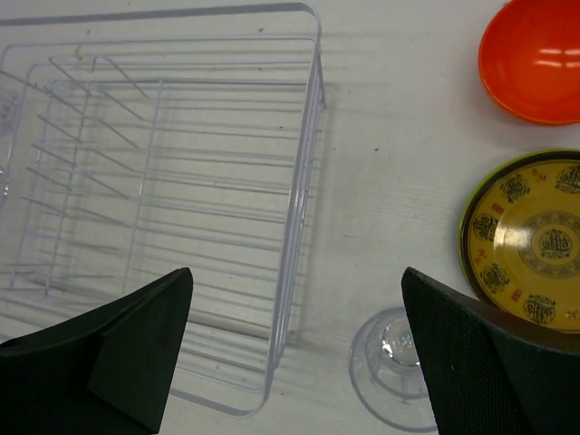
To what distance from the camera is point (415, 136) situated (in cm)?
34.1

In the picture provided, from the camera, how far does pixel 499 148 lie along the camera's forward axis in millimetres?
319

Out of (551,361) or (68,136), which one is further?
(68,136)

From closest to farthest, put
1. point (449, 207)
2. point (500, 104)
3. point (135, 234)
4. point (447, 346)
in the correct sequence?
point (447, 346)
point (500, 104)
point (449, 207)
point (135, 234)

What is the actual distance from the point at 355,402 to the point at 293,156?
249 millimetres

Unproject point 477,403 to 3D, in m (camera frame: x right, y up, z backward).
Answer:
(0.044, -0.045, -0.087)

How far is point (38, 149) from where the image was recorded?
1.574 ft

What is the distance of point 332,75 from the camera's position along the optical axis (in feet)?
1.216

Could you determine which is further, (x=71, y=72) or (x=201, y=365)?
(x=71, y=72)

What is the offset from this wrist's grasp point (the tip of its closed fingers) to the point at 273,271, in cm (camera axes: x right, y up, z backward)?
(-2.3, -3.2, -21.7)

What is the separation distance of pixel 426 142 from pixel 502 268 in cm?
13.1

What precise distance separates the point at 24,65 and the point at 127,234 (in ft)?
1.024

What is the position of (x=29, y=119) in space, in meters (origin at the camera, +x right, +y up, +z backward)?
(-0.373, 0.145, -0.490)

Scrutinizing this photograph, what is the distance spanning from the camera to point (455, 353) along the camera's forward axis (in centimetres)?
9.9

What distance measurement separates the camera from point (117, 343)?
0.089 m

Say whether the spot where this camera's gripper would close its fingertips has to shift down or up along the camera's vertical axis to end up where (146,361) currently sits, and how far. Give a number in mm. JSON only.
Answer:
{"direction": "down", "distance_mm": 24}

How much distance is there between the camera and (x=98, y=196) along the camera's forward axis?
0.441 metres

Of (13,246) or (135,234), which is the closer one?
(135,234)

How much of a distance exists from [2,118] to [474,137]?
616 millimetres

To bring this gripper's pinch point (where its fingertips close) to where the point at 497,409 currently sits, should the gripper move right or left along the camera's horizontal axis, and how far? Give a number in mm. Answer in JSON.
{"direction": "right", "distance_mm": 46}

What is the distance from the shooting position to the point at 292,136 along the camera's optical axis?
37.6 centimetres

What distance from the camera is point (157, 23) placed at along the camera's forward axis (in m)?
0.443

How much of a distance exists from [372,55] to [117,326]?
1.171 ft

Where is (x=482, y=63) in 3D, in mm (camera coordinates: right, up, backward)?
(148, 127, -282)

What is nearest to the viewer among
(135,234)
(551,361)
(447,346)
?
(551,361)

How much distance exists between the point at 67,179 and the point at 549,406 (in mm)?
533

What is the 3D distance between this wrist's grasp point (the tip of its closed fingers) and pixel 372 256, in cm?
20.6
